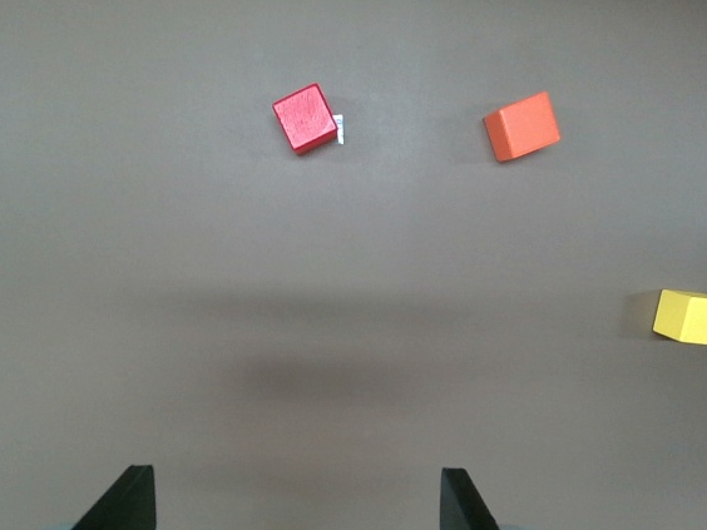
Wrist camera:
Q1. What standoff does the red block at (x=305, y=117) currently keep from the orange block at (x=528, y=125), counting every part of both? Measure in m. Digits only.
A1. 0.15

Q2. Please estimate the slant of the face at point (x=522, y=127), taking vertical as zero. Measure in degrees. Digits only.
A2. 89

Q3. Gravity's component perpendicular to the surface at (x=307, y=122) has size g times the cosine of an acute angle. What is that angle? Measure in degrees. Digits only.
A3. 2

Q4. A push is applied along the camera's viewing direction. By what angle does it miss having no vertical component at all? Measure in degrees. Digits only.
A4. 82

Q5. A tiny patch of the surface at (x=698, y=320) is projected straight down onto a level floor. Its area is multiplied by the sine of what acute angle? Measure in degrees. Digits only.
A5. 85

